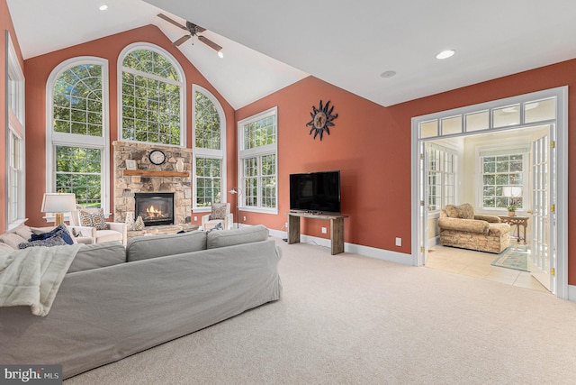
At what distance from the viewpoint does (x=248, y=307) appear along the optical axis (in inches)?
102

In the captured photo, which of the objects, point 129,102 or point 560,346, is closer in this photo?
point 560,346

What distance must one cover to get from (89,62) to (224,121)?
3285mm

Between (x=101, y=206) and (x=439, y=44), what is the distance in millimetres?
6796

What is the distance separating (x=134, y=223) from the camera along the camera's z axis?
6156mm

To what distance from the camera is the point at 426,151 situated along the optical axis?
428cm

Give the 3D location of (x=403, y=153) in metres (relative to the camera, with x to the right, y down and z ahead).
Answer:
(1.83, -0.61, 4.27)

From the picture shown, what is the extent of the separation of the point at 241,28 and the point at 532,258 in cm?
479

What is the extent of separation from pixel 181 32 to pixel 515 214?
29.4 feet

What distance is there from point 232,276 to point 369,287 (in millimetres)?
1766

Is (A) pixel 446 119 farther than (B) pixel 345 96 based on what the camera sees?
No

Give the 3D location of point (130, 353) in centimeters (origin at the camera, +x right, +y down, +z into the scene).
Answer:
(-113, 115, 193)

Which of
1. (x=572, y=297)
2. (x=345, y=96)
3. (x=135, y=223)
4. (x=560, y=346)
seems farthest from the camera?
(x=135, y=223)

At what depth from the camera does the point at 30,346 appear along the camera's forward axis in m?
1.60

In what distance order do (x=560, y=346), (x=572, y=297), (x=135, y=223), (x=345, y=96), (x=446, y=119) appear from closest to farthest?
(x=560, y=346), (x=572, y=297), (x=446, y=119), (x=345, y=96), (x=135, y=223)

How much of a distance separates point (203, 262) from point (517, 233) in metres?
7.38

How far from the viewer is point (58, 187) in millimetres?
5566

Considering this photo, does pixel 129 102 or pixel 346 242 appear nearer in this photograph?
pixel 346 242

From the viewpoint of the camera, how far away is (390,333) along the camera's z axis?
2264 mm

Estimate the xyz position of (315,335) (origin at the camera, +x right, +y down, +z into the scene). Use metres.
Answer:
(0.22, 1.17, 2.21)

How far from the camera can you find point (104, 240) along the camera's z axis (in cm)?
484

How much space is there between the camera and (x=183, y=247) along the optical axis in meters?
2.31

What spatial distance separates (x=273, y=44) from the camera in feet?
8.45
